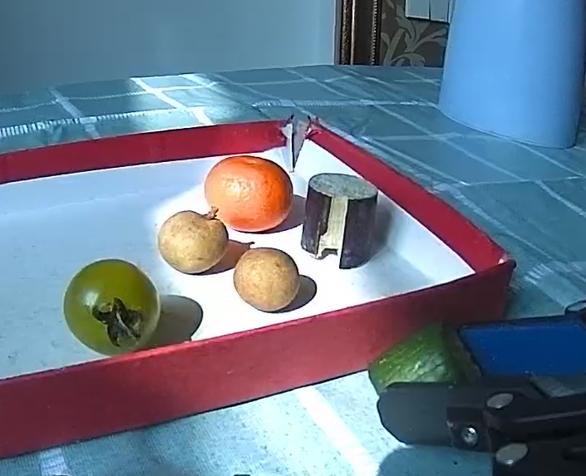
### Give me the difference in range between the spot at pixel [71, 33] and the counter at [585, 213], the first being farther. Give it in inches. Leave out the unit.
25.7

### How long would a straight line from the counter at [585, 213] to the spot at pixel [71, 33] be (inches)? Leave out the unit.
37.7

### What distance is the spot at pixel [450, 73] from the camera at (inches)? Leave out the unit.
23.8

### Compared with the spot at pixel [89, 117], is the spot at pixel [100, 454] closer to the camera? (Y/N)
Y

